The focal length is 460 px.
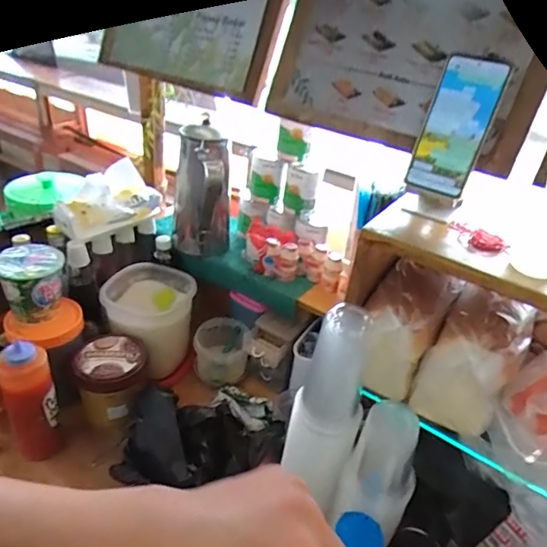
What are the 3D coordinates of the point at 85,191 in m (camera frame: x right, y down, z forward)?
(-0.359, -0.156, 0.872)

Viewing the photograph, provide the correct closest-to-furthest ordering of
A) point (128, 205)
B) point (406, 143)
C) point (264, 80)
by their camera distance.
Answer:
point (406, 143)
point (264, 80)
point (128, 205)

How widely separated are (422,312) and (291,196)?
1.343ft

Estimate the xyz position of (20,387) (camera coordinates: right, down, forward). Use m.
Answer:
(-0.369, 0.166, 0.666)

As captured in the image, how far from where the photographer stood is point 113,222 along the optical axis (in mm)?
872

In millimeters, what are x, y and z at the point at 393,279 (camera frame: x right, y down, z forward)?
(156, 8, 596)

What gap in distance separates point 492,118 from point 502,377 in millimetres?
299

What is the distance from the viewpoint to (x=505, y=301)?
0.565 meters

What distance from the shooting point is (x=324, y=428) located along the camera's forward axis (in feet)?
1.933

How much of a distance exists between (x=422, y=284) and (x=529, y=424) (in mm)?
199

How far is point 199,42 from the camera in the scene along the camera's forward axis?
2.267 feet

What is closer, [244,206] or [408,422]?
[408,422]

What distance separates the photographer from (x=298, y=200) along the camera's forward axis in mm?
897

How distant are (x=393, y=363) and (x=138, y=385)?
456mm

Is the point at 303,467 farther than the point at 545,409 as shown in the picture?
Yes

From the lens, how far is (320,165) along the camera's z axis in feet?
3.001

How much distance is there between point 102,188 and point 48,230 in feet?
0.431

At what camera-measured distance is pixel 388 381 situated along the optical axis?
637 mm

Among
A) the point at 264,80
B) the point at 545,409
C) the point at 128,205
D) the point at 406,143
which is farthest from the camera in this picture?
the point at 128,205

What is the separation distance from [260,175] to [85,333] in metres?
0.479

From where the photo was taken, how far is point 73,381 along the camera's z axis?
77.3 centimetres

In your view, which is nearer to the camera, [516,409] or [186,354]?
[516,409]

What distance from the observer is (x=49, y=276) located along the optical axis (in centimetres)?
75.0
